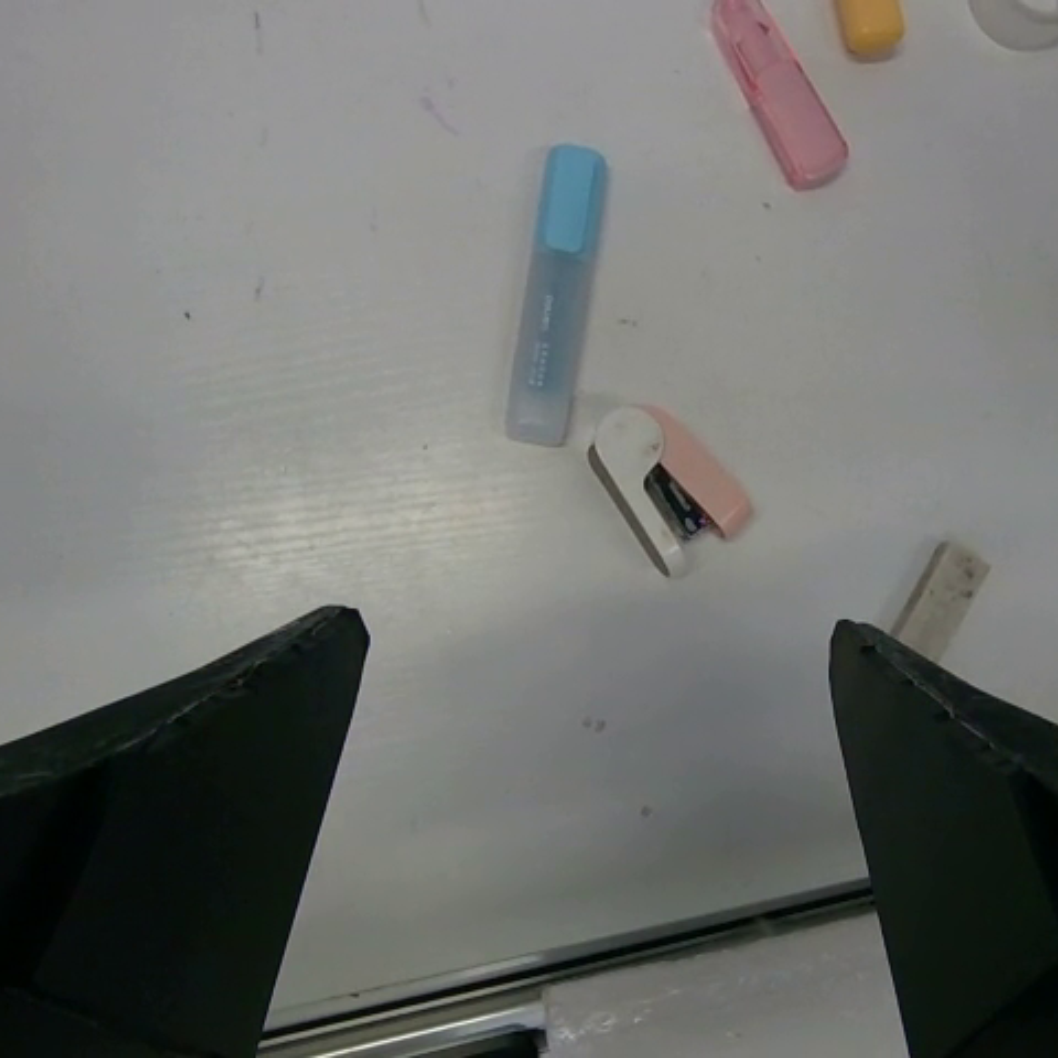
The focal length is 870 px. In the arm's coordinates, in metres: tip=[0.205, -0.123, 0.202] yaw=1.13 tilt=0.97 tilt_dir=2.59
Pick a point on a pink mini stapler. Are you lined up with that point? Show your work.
Pink mini stapler: at (666, 486)
Going straight down, the gripper lands at: (538, 618)
Offset right in the picture: about 0.046 m
Offset up in the picture: about 0.049 m
Picture right, in the arm's axes = (cos(yaw), sin(yaw)) = (cos(1.13), sin(1.13)) = (0.427, 0.904)
Picture up, in the arm's axes = (-sin(yaw), cos(yaw)) = (-0.904, 0.427)
Move = offset right * picture right + offset up * picture up = 0.046 * (0.427, 0.904) + 0.049 * (-0.904, 0.427) = (-0.025, 0.063) m
Target = tip + move = (0.205, -0.123) + (-0.025, 0.063) = (0.180, -0.060) m
Length of the move = sqrt((-0.025)^2 + 0.063^2) = 0.068 m
Lined up (within 0.02 m)? 0.068 >= 0.02, so no
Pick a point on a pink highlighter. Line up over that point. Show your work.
Pink highlighter: at (805, 137)
Going straight down, the gripper lands at: (538, 618)
Offset right in the picture: about 0.105 m
Offset up in the picture: about 0.193 m
Picture right, in the arm's axes = (cos(yaw), sin(yaw)) = (cos(1.13), sin(1.13)) = (0.427, 0.904)
Picture up, in the arm's axes = (-sin(yaw), cos(yaw)) = (-0.904, 0.427)
Move = offset right * picture right + offset up * picture up = 0.105 * (0.427, 0.904) + 0.193 * (-0.904, 0.427) = (-0.130, 0.177) m
Target = tip + move = (0.205, -0.123) + (-0.130, 0.177) = (0.075, 0.054) m
Length of the move = sqrt((-0.130)^2 + 0.177^2) = 0.220 m
Lined up before the move (within 0.02 m)? 0.220 >= 0.02, so no
